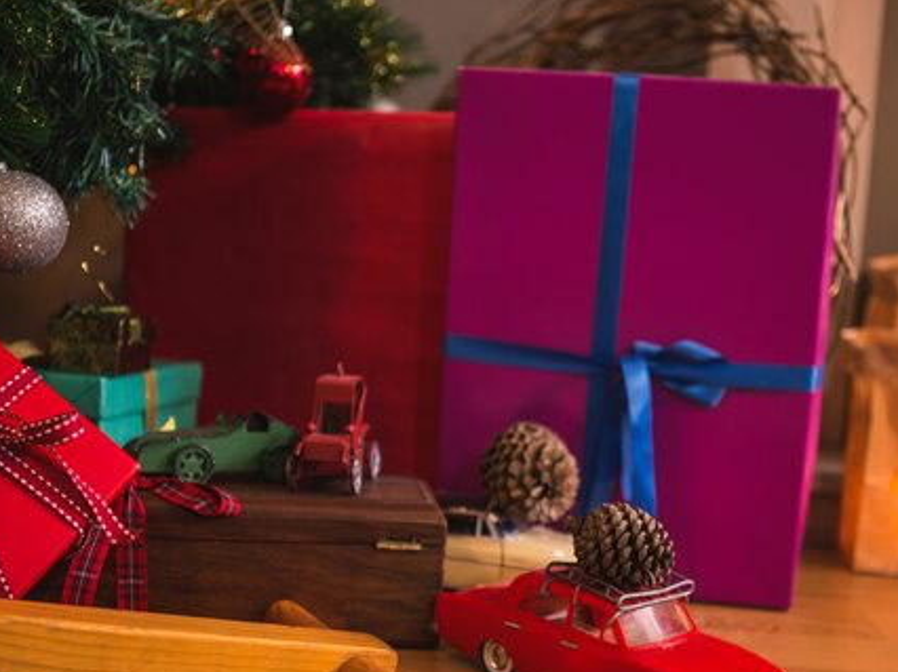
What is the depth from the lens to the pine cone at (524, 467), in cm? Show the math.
Edge pixels: (529, 421), (529, 526)
Actual size parallel to the image plane: about 10.5 cm
Apparent size = 526 - 421 = 105 px
Focal length: about 1170 px
Depth = focal length * actual size / apparent size = 1170 * 10.5 / 105 = 117.0 cm
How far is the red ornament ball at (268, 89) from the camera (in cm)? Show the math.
Edge pixels: (236, 81), (311, 81)
Actual size parallel to the image plane: about 8.3 cm
Apparent size = 311 - 236 = 75 px
Depth = focal length * actual size / apparent size = 1170 * 8.3 / 75 = 129.5 cm
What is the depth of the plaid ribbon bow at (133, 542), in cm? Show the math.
Edge pixels: (77, 605), (200, 484)
Actual size parallel to the image plane: about 14.4 cm
Apparent size = sqrt((200 - 77)^2 + (605 - 484)^2) = 173 px
Depth = focal length * actual size / apparent size = 1170 * 14.4 / 173 = 97.4 cm
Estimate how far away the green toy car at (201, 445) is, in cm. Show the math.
Edge pixels: (125, 448), (297, 441)
Actual size parallel to the image plane: about 16.1 cm
Apparent size = sqrt((297 - 125)^2 + (448 - 441)^2) = 172 px
Depth = focal length * actual size / apparent size = 1170 * 16.1 / 172 = 109.5 cm
